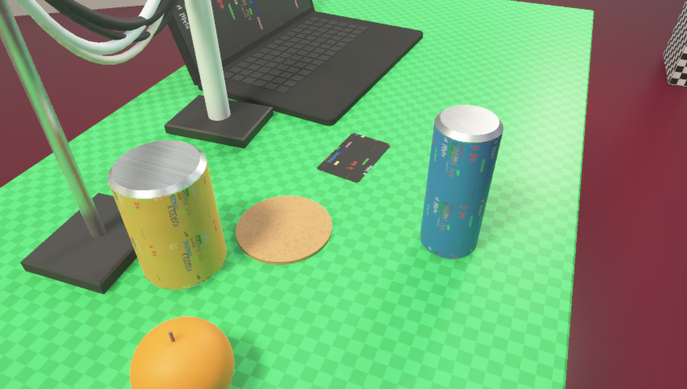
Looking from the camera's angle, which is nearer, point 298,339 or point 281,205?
point 298,339

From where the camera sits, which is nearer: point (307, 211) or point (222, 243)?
point (222, 243)

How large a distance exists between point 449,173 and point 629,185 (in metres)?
1.370

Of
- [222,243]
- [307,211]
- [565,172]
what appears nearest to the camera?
[222,243]

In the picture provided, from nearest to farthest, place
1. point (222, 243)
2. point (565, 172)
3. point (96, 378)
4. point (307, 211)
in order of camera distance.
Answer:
point (96, 378)
point (222, 243)
point (307, 211)
point (565, 172)

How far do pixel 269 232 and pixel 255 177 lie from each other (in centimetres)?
9.7

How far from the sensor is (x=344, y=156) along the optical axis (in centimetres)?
58.0

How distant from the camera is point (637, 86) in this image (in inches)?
78.99

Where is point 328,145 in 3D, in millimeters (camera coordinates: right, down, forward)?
(-18, -59, 599)

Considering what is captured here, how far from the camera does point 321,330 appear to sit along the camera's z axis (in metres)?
0.396

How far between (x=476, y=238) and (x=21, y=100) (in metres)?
2.085

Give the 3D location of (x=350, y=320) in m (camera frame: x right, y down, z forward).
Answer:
(0.006, 0.102, 0.403)

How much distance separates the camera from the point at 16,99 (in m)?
1.957

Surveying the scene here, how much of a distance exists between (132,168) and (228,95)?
32.4 cm

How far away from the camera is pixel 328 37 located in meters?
0.819

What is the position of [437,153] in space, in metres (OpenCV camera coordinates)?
(0.074, -0.032, 0.393)

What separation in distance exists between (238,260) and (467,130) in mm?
233

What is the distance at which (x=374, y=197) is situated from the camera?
52.3 cm

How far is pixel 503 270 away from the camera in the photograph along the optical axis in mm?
444

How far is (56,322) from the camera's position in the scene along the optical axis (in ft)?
1.323

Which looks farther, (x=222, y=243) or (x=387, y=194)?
(x=387, y=194)

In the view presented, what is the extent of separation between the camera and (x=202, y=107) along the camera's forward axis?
2.103 feet
